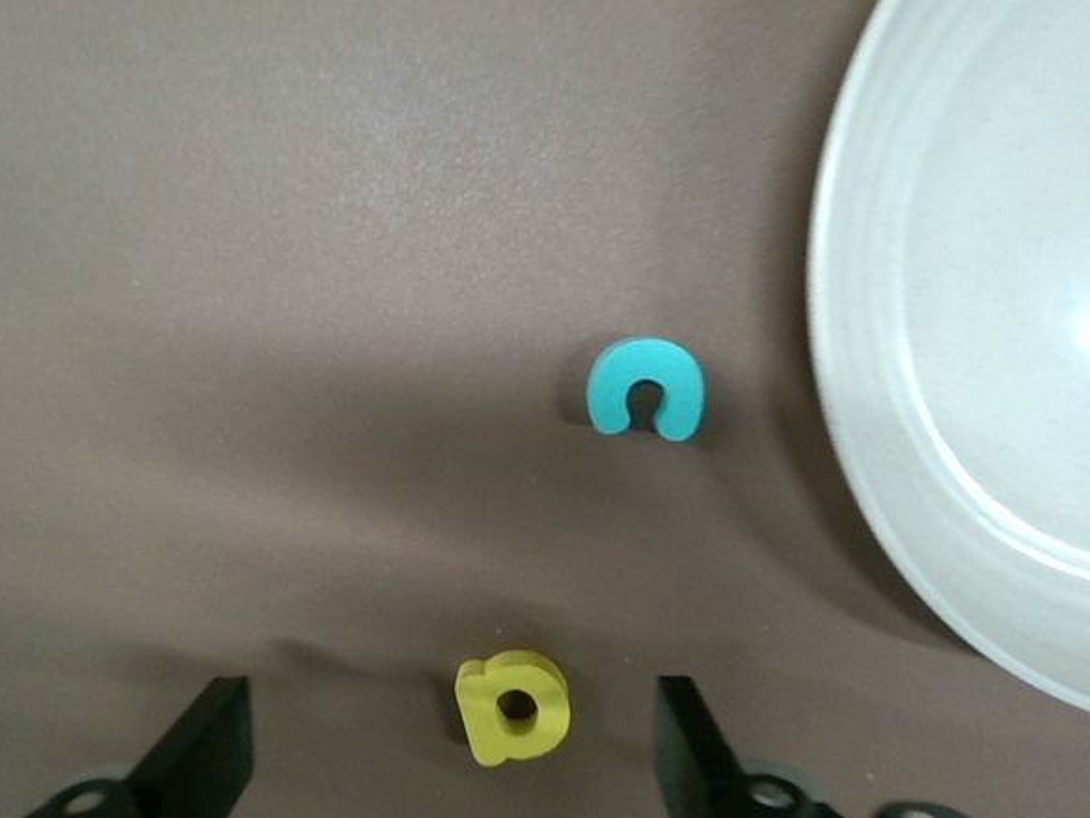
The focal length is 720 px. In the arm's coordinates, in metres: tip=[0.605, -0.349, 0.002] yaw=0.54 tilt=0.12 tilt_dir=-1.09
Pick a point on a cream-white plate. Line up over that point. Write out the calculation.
Cream-white plate: at (951, 213)
Spot straight below the gripper: (454, 688)
Error right in the image: about 0.108 m
Error up in the image: about 0.106 m
Image right, in the arm's axes = (cos(yaw), sin(yaw)) = (cos(0.54), sin(0.54)) = (0.858, 0.514)
Image up, in the arm's axes = (-sin(yaw), cos(yaw)) = (-0.514, 0.858)
Move = error right * image right + error up * image up = 0.108 * (0.858, 0.514) + 0.106 * (-0.514, 0.858) = (0.038, 0.146) m
New position = tip + move = (0.605, -0.349) + (0.038, 0.146) = (0.643, -0.203) m
Distance to move = sqrt(0.038^2 + 0.146^2) = 0.151 m
Already lined up (within 0.02 m)? 0.151 >= 0.02, so no
